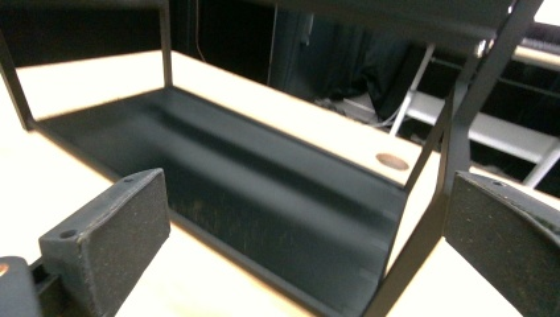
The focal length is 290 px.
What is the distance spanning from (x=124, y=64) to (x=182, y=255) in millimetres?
367

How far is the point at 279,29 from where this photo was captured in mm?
1371

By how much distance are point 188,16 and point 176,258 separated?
4.951 feet

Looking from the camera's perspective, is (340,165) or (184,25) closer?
(340,165)

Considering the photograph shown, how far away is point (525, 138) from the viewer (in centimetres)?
118.6

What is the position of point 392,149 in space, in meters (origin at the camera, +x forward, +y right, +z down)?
(0.356, 0.140, -0.010)

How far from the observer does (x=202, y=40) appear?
4.947 ft

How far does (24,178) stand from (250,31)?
1350mm

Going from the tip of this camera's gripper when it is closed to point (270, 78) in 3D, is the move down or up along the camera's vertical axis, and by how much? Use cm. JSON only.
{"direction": "up", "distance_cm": 42.5}

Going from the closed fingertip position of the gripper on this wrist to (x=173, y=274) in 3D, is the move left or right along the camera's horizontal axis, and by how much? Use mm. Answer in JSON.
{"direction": "left", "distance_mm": 75}

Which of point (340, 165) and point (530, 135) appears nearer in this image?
point (340, 165)

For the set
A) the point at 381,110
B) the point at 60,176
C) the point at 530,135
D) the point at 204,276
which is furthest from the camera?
the point at 381,110

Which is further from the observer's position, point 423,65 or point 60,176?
point 423,65

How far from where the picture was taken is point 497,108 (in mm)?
1269

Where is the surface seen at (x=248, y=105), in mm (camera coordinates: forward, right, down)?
(385, -42, -71)

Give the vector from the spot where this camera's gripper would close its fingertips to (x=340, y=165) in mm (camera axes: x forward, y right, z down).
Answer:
(173, 51, 1)

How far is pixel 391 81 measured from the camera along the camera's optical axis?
1.521 metres

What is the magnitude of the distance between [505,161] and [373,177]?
1369mm

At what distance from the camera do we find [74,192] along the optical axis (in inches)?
8.91

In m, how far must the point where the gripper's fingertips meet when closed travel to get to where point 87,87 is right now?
0.362

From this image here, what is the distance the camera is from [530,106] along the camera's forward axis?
47.48 inches

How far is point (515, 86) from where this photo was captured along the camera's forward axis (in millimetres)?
1203

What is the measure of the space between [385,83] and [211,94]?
1323 millimetres

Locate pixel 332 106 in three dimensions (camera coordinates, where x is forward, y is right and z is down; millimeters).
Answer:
(1821, 330, -329)

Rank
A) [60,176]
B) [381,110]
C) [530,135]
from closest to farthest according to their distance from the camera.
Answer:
1. [60,176]
2. [530,135]
3. [381,110]

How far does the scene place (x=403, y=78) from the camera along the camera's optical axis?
4.757 ft

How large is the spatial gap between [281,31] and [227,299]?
4.540 ft
